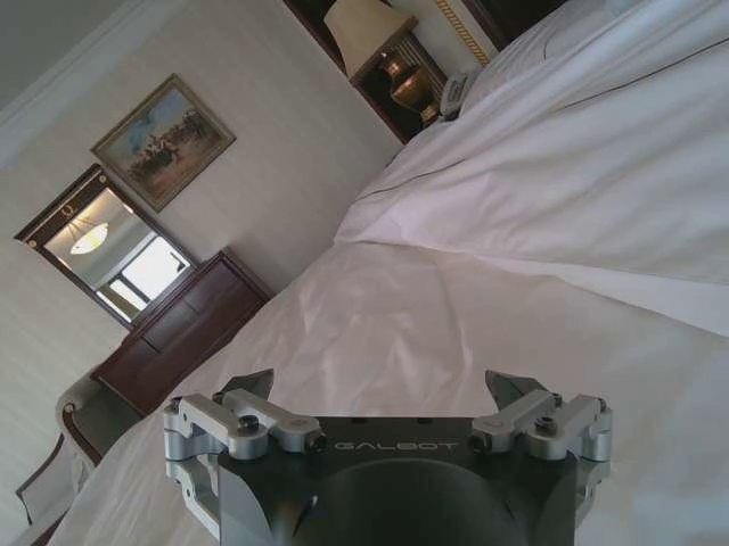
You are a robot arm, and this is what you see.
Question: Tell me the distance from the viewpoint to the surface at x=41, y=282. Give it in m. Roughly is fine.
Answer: 3.11 m

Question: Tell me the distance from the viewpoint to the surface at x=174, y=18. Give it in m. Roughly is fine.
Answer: 3.12 m

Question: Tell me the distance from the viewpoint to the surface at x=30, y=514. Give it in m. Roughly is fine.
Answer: 3.15 m

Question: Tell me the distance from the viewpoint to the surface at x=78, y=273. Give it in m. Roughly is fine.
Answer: 3.14 m

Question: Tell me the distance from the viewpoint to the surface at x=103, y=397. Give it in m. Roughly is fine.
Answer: 2.88 m

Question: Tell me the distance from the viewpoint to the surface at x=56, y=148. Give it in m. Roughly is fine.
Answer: 3.05 m

